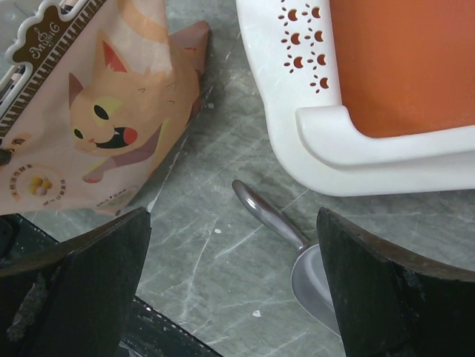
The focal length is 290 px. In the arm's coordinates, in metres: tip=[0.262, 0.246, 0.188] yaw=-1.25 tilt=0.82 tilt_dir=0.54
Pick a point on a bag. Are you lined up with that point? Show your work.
Bag: at (93, 130)
Where the gripper would land if lowered straight down: (275, 181)
Error right in the picture ≈ -0.131 m
Error up in the picture ≈ 0.049 m
Picture right, in the arm's axes = (cos(yaw), sin(yaw)) = (cos(-1.25), sin(-1.25)) = (0.315, -0.949)
Picture up, in the arm's axes = (-sin(yaw), cos(yaw)) = (0.949, 0.315)
Move = error right * picture right + error up * picture up = -0.131 * (0.315, -0.949) + 0.049 * (0.949, 0.315) = (0.005, 0.140) m
Goal = tip + move = (0.262, 0.246) + (0.005, 0.140) = (0.267, 0.386) m
Distance to move = sqrt(0.005^2 + 0.140^2) = 0.140 m
Lined up (within 0.02 m)? 0.140 >= 0.02, so no
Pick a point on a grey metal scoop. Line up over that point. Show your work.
Grey metal scoop: at (310, 289)
Where the gripper would land if lowered straight down: (275, 181)
Error right in the picture ≈ 0.040 m
Error up in the picture ≈ -0.117 m
Picture right, in the arm's axes = (cos(yaw), sin(yaw)) = (cos(-1.25), sin(-1.25)) = (0.315, -0.949)
Picture up, in the arm's axes = (-sin(yaw), cos(yaw)) = (0.949, 0.315)
Move = error right * picture right + error up * picture up = 0.040 * (0.315, -0.949) + (-0.117) * (0.949, 0.315) = (-0.098, -0.075) m
Goal = tip + move = (0.262, 0.246) + (-0.098, -0.075) = (0.164, 0.171) m
Distance to move = sqrt((-0.098)^2 + (-0.075)^2) = 0.123 m
Already lined up (within 0.02 m)? 0.123 >= 0.02, so no
